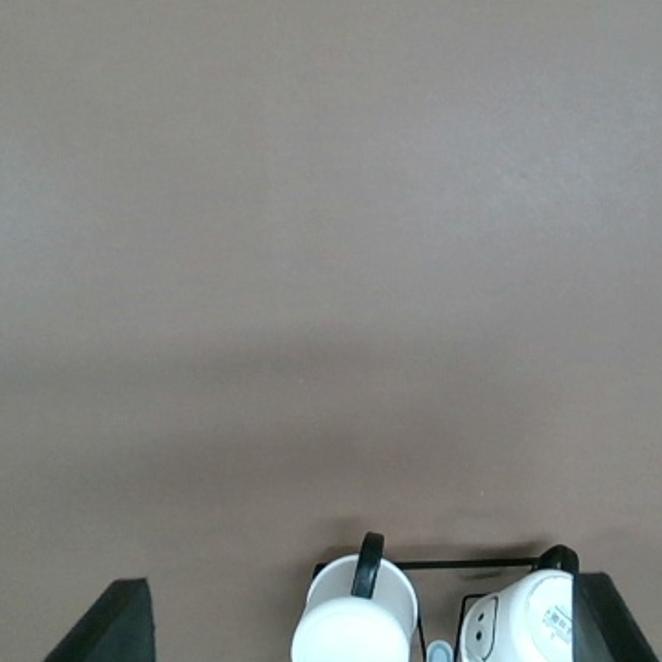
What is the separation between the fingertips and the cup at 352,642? 39.9 cm
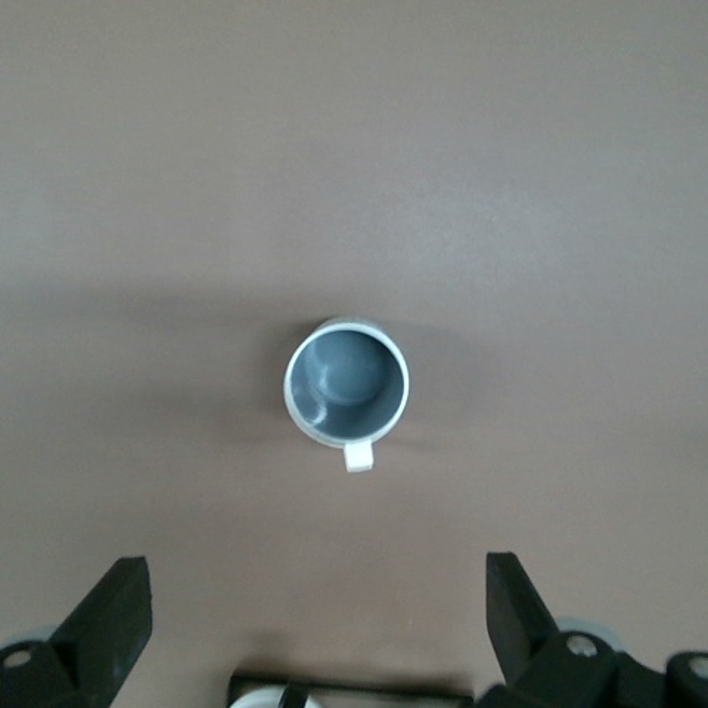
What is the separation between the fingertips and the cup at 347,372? 31.2 cm
